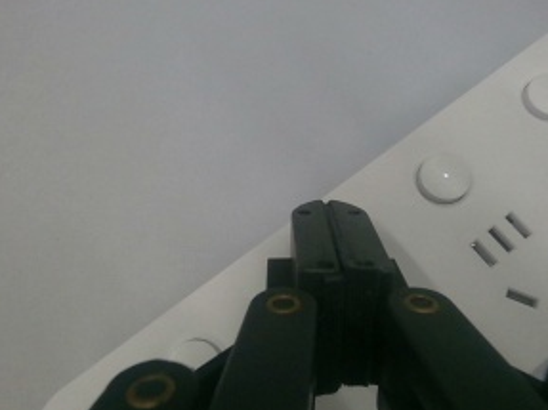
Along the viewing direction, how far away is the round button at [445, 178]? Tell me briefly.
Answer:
Roughly 4.5 inches from the viewpoint.
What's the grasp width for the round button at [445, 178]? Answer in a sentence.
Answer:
I'd estimate 0.6 inches.
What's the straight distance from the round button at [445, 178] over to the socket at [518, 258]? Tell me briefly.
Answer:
Around 1.1 inches, point to point.
